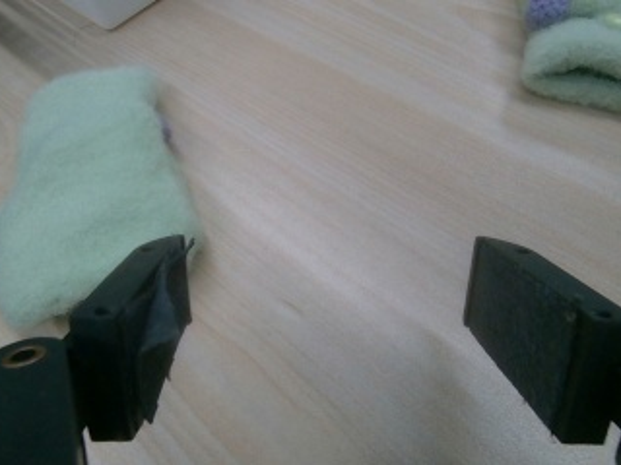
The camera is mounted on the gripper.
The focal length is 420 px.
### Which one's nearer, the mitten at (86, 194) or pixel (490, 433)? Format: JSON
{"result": "pixel (490, 433)"}

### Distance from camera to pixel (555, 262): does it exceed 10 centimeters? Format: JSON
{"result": true}

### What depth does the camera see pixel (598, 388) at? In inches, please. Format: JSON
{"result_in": 2.6}

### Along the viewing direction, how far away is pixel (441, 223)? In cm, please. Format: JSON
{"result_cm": 14.6}

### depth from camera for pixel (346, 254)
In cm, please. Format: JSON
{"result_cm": 14.4}

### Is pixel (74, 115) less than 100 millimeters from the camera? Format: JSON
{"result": false}

